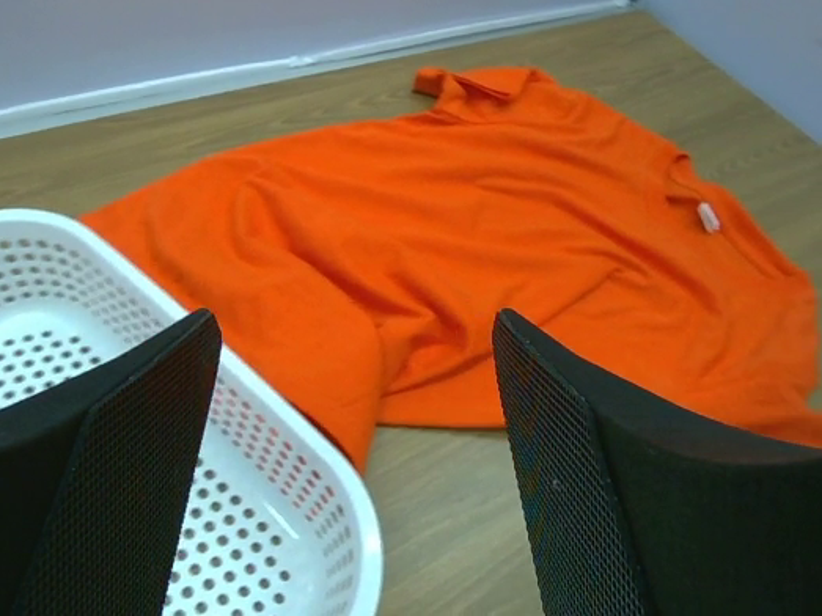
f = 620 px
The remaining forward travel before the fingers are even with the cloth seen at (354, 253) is 23.6 cm.
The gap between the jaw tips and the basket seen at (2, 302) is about 38.5 cm.
